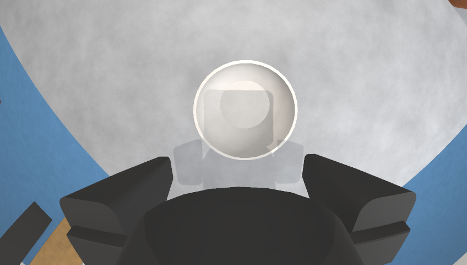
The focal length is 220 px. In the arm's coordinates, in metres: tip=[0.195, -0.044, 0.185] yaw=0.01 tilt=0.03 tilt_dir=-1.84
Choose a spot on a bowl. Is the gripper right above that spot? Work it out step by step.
Bowl: at (245, 110)
Spot straight below the gripper: (237, 100)
Gap right in the picture ≈ 0.009 m
Gap up in the picture ≈ -0.012 m
Picture right, in the arm's axes = (cos(yaw), sin(yaw)) = (cos(0.01), sin(0.01)) = (1.000, 0.010)
Picture up, in the arm's axes = (-sin(yaw), cos(yaw)) = (-0.010, 1.000)
Move = gap right × picture right + gap up × picture up = 0.009 × (1.000, 0.010) + (-0.012) × (-0.010, 1.000) = (0.009, -0.012) m
New position = tip + move = (0.195, -0.044) + (0.009, -0.012) = (0.204, -0.056) m
Length of the move = √(0.009² + (-0.012)²) = 0.015 m
Lined up (within 0.02 m)? 0.015 < 0.02, so yes
